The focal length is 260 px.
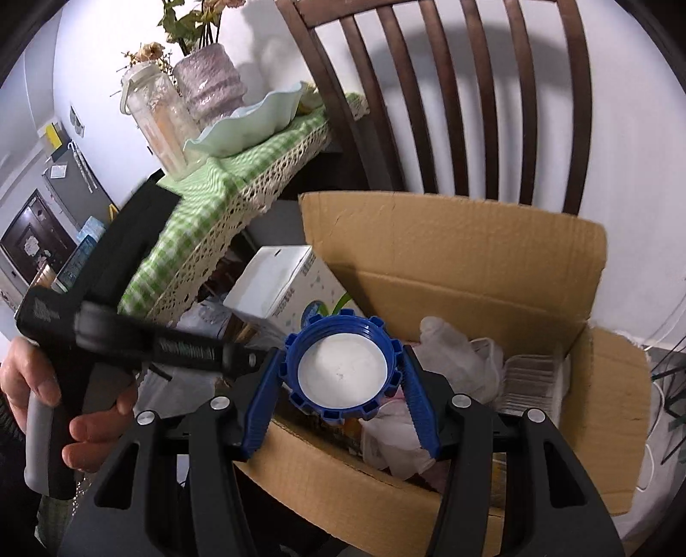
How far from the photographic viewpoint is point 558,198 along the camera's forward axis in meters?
0.271

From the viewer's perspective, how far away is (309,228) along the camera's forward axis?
27.7 cm

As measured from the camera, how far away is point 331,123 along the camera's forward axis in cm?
33.9

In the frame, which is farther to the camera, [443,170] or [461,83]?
[443,170]

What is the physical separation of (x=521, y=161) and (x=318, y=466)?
15.61 inches

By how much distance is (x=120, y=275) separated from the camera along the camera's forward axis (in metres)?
0.093

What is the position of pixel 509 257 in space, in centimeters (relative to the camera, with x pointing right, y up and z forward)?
(12.8, 2.1, 17.3)

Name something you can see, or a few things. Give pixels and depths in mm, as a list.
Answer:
- green checked tablecloth (223, 180): 244 mm
- blue screw cap (343, 369): 116 mm
- crumpled white wrappers (459, 360): 228 mm
- cardboard box (450, 274): 211 mm

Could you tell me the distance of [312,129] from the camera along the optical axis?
0.324 metres

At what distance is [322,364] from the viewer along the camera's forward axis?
11.8 cm

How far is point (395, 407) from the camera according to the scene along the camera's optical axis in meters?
0.238

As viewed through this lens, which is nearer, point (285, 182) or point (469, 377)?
point (469, 377)

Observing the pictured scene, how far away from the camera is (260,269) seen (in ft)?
0.733

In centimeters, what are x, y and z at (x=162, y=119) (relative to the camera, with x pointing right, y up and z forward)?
(-34.8, 32.2, 34.7)

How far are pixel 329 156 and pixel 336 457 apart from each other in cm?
44.3

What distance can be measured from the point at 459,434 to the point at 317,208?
241mm

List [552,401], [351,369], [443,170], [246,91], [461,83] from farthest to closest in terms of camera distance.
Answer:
[246,91] → [443,170] → [461,83] → [552,401] → [351,369]

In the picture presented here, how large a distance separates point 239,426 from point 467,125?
1.236 feet
